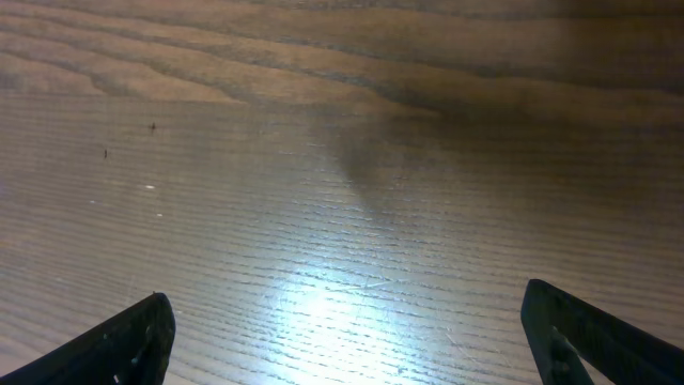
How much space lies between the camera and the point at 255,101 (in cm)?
18.8

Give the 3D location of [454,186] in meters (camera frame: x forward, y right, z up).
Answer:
(0.166, 0.055, 0.002)

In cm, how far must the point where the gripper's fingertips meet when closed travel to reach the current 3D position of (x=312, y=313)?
9.6

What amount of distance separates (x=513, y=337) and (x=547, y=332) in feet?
0.294

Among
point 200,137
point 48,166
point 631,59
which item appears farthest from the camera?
point 48,166

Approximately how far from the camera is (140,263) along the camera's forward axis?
20.8 cm

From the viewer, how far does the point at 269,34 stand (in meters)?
0.185

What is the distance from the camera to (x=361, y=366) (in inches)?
7.04

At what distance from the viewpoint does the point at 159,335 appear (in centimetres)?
9.0

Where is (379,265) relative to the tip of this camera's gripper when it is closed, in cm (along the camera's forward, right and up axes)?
(8.1, 2.1, -0.3)

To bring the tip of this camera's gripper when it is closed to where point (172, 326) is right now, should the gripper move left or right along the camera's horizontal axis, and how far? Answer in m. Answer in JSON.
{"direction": "left", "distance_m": 0.047}

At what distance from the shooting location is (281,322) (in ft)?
0.618

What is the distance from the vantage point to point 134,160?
0.208m

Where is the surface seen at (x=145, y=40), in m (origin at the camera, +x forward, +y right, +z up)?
(0.203, -0.114, 0.089)

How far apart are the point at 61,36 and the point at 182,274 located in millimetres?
170

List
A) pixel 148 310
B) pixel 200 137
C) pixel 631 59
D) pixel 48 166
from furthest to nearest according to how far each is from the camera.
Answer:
1. pixel 48 166
2. pixel 200 137
3. pixel 631 59
4. pixel 148 310

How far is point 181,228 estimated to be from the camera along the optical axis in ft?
0.661

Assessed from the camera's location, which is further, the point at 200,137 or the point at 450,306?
the point at 200,137

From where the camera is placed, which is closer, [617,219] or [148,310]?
[148,310]

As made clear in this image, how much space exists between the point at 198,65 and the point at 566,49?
7.35 inches

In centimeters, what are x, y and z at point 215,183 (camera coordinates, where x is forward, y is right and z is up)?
(19.5, -7.0, 0.4)

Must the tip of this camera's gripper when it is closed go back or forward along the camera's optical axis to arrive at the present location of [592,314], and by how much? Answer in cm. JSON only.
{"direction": "back", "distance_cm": 2.2}

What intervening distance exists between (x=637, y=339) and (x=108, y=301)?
25.4 centimetres

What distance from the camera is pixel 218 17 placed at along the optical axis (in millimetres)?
192

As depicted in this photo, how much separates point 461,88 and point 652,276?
11.6cm

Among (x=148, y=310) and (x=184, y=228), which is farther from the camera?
(x=184, y=228)

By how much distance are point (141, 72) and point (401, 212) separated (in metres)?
0.172
